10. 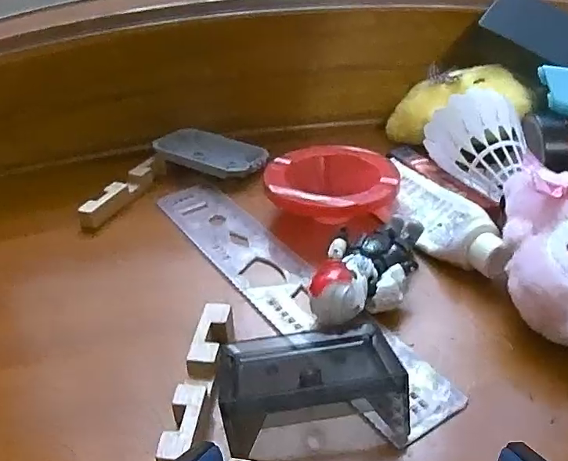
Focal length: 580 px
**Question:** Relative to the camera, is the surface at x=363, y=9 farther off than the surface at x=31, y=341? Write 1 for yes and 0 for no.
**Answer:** 1

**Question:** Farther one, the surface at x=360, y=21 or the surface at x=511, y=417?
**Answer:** The surface at x=360, y=21.

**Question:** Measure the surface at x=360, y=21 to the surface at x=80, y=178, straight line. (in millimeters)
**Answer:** 205 millimeters.

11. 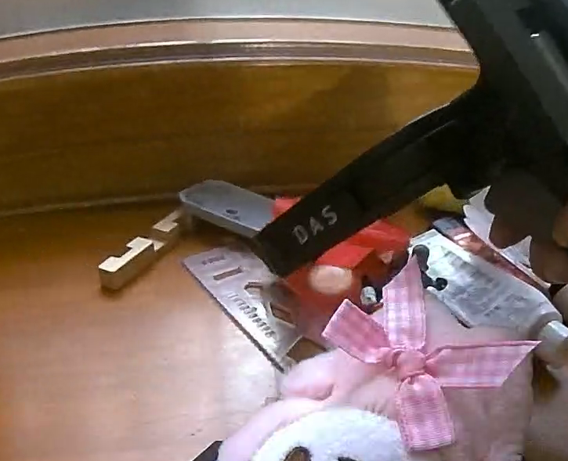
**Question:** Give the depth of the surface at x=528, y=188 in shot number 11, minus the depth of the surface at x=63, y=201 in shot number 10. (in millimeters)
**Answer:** -159 millimeters.

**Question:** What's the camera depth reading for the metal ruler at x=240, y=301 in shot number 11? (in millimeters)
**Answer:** 270 millimeters.

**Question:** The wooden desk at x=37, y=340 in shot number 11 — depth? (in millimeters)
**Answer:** 243 millimeters.

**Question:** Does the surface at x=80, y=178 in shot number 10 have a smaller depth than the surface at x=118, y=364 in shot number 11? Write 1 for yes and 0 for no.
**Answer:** 0

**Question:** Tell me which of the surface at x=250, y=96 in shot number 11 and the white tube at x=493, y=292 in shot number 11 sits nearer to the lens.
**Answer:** The white tube at x=493, y=292 in shot number 11.

